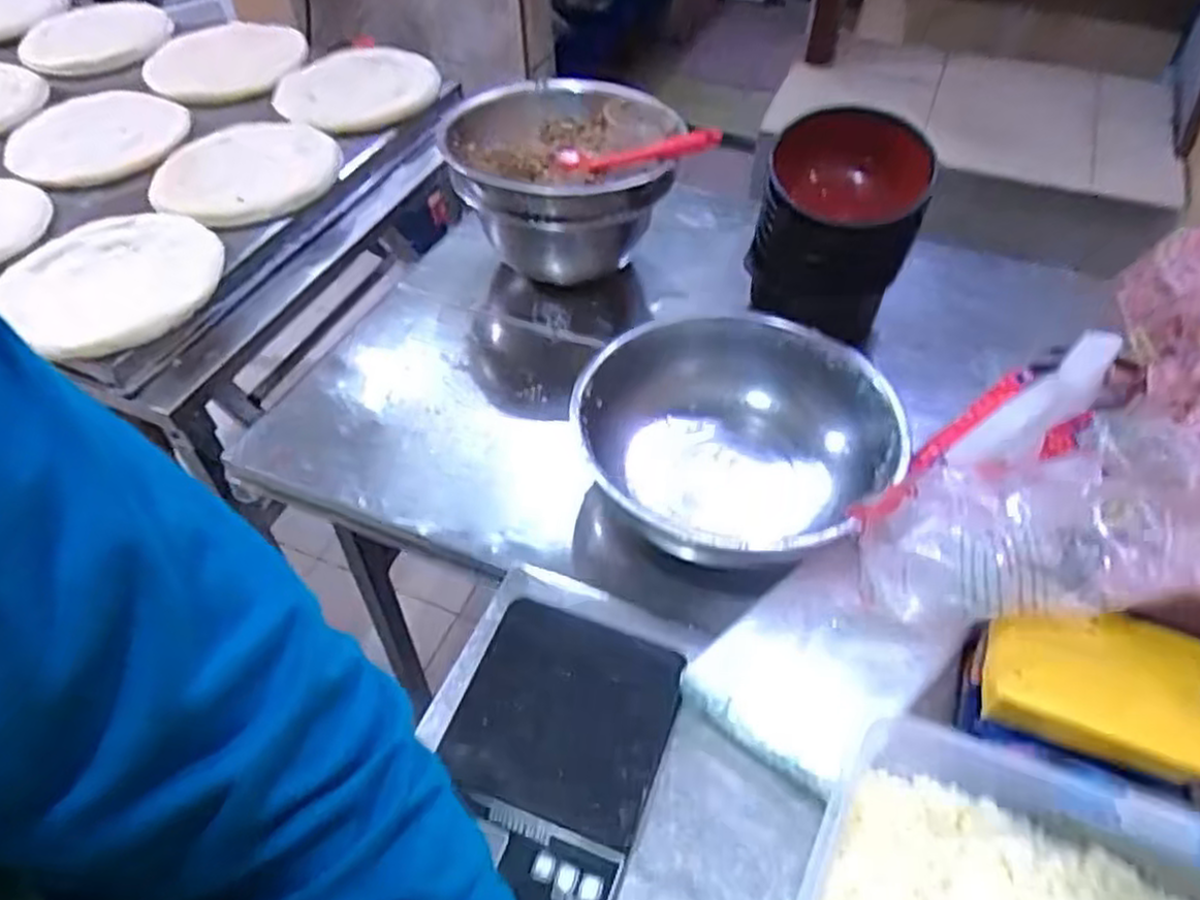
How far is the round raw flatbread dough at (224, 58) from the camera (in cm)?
105.4
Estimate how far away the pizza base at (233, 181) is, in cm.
87.1
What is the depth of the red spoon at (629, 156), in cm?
78.1
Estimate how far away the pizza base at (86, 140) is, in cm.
92.1
